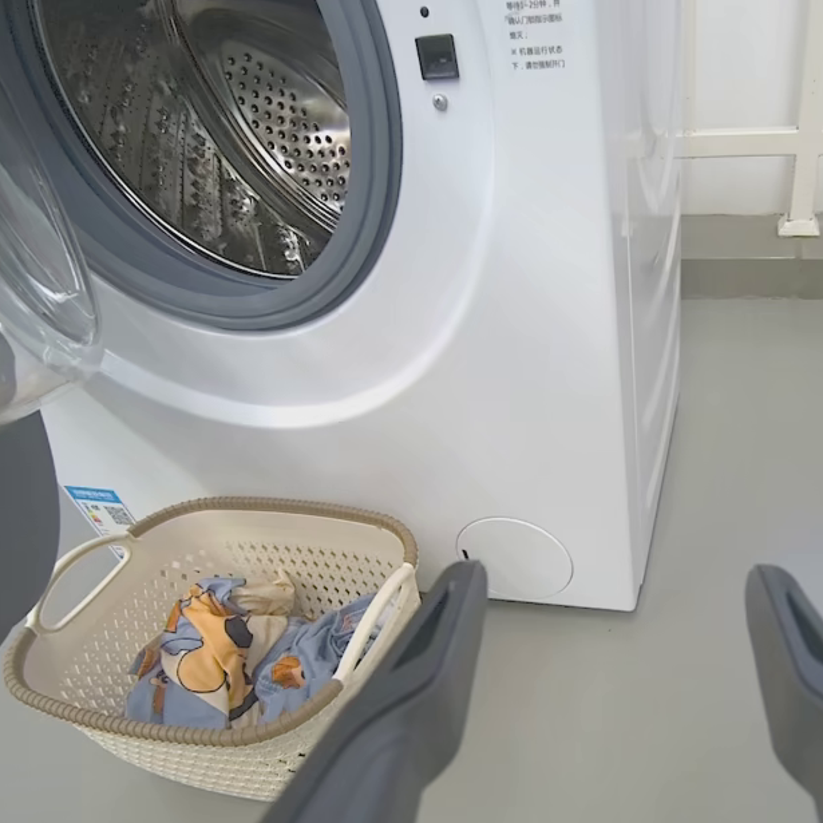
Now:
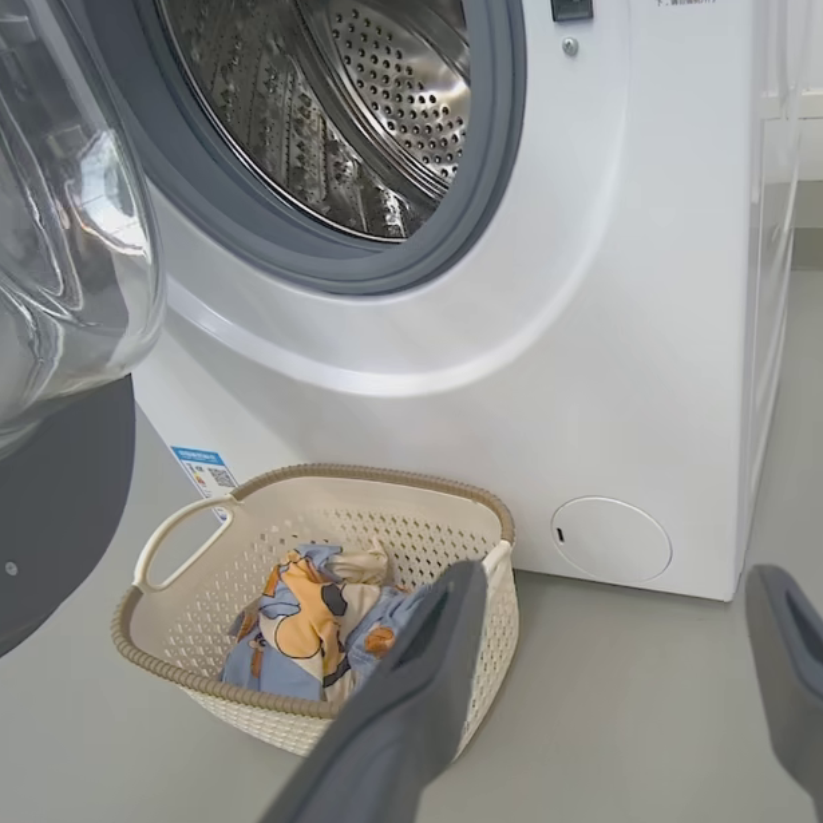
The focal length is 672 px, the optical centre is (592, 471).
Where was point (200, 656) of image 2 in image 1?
[99, 697]
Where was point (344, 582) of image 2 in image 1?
[249, 614]
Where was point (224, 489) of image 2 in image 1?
[121, 526]
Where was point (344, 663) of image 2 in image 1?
[251, 694]
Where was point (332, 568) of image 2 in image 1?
[236, 600]
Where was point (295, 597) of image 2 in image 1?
[197, 631]
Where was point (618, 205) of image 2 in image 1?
[496, 240]
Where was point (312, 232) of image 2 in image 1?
[206, 270]
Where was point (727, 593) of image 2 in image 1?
[629, 603]
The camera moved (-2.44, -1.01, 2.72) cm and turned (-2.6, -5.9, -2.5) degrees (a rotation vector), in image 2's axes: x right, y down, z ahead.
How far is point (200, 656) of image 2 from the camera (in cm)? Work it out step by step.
In image 1: (99, 697)
Lens distortion: too large to triangulate
Depth ~ 53.8 cm
